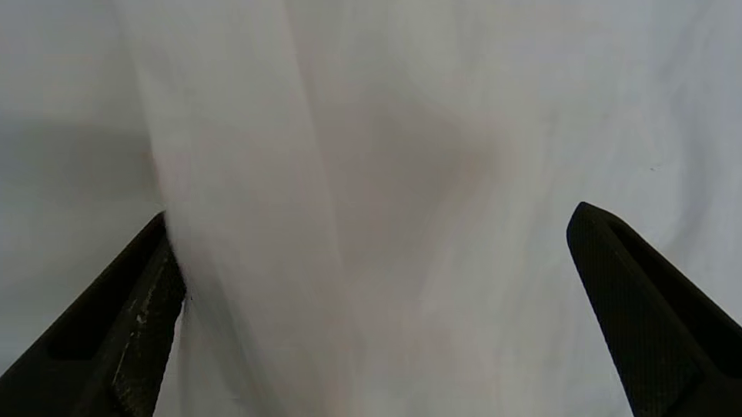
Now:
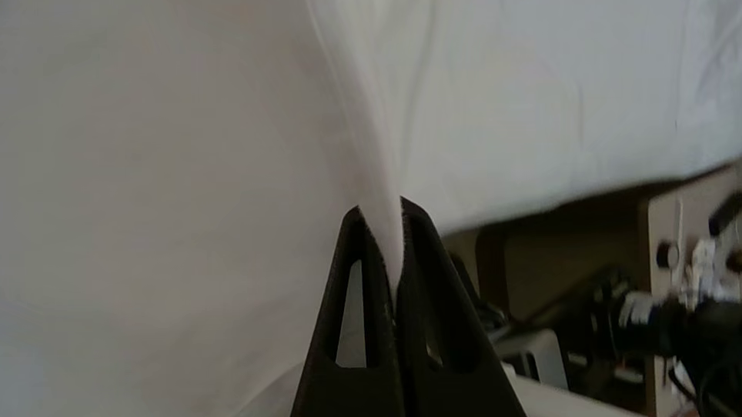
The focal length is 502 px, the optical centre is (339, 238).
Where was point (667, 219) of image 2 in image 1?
out of view
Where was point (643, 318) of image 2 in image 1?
out of view
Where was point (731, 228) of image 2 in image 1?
out of view
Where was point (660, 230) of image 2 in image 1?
out of view
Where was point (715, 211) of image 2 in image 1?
out of view
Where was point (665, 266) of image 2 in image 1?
out of view
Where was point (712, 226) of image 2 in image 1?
out of view
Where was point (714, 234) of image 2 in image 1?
out of view
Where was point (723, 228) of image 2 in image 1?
out of view
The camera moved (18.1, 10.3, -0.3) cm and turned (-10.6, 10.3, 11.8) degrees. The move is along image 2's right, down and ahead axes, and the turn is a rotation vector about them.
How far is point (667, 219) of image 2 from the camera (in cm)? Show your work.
Same point in image 1: out of view, so can't triangulate
Estimated depth ≈ 88.4 cm
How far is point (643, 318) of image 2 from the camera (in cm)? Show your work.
Same point in image 1: out of view, so can't triangulate
Estimated depth ≈ 64.7 cm
